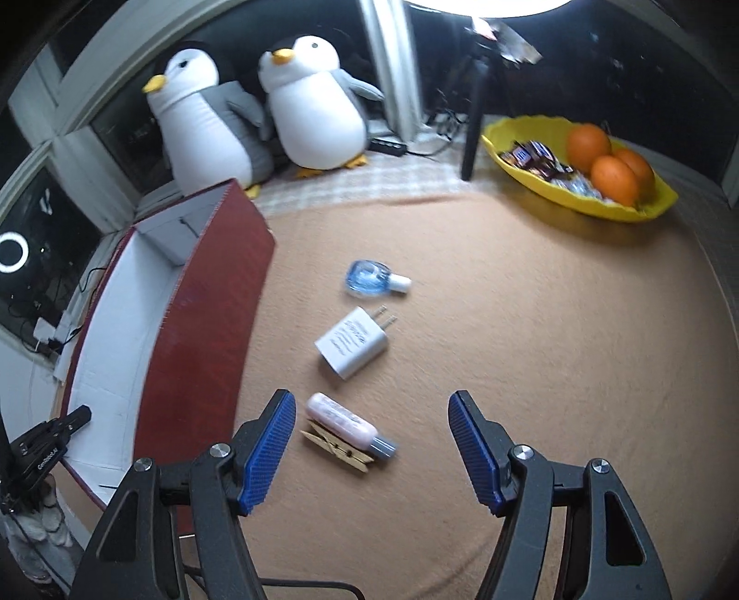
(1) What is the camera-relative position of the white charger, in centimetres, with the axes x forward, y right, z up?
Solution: (21.4, -1.3, -1.6)
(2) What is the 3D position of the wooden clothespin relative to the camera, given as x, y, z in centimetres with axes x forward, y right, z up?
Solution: (18.9, -2.6, -9.3)
